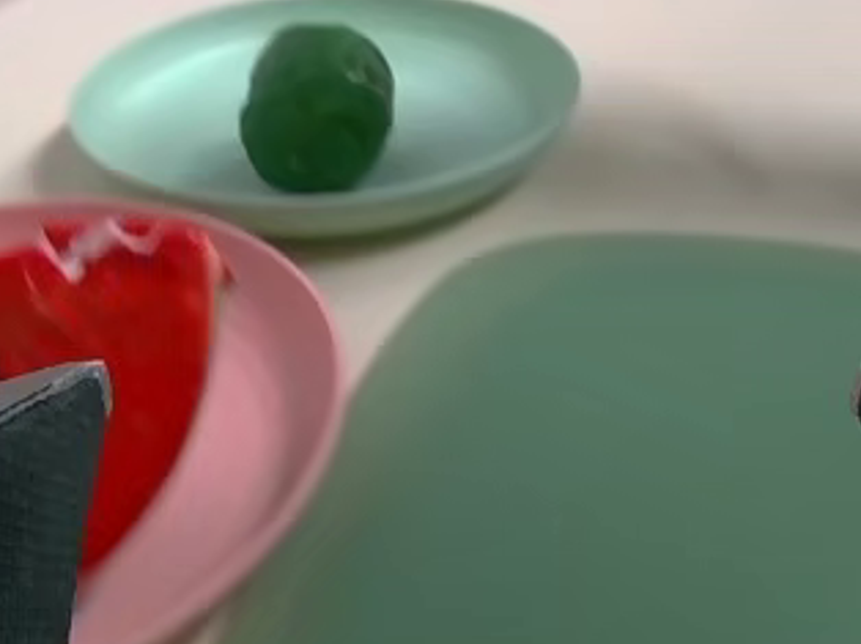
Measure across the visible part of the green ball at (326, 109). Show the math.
True span ~ 5.0 cm
Endpoints: (245, 109), (390, 109)
Span in pixels = 390 - 245 = 145 px
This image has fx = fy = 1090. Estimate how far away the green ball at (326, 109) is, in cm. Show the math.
Distance from the camera = focal length * true span / span in pixels = 1090 * 5.0 / 145 = 37.6 cm
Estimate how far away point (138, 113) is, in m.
0.44
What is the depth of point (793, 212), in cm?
34.3
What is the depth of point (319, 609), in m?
0.22
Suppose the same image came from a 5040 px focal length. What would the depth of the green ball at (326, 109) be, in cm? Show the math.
Distance from the camera = focal length * true span / span in pixels = 5040 * 5.0 / 145 = 173.8 cm
